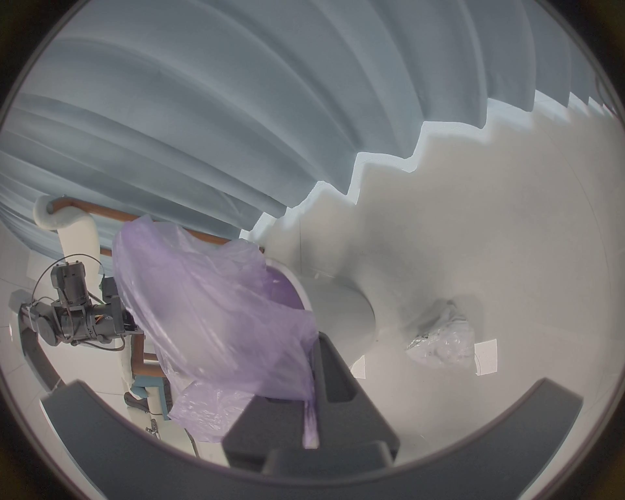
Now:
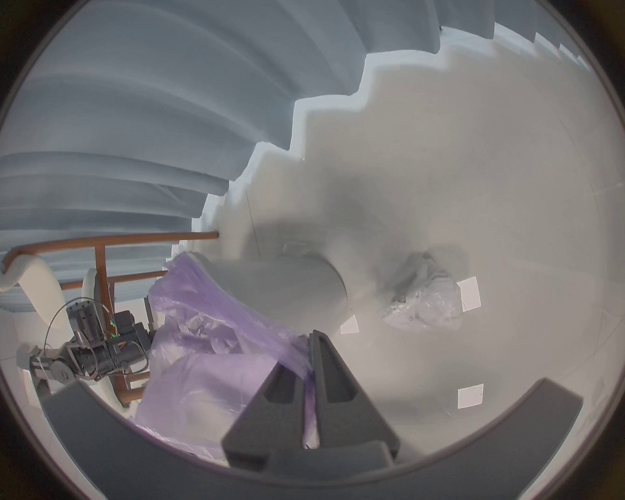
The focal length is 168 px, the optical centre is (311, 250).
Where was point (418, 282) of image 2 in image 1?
[440, 322]
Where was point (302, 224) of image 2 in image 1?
[347, 259]
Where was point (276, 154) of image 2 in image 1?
[333, 194]
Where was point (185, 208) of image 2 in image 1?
[240, 219]
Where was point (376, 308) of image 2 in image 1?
[399, 343]
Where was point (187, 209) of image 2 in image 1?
[242, 221]
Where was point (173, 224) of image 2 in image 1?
[225, 230]
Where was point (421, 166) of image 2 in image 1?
[455, 226]
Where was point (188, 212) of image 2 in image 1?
[242, 224]
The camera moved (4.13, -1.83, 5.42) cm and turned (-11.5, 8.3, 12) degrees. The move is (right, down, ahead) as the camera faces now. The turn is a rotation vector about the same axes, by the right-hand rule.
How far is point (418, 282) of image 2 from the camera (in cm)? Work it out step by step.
Match in image 1: (440, 322)
Lens distortion: too large to triangulate
Depth by eye ≈ 20.8 cm
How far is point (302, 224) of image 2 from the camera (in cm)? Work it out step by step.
Match in image 1: (347, 259)
Lens distortion: small
Without the rotation = (347, 259) rotated by (11.5, -8.3, -12) degrees = (320, 220)
Parallax in x = 320 - 302 = 18 px
Pixels from centre = 320 - 311 = 9 px
Depth = (focal length · move right - pixels from centre · move ahead) / parallax = (168 · 4.13 - 9 · 5.42) / 18 = (693.84 - 48.78) / 18 = 645.06 / 18 = 35.8 cm
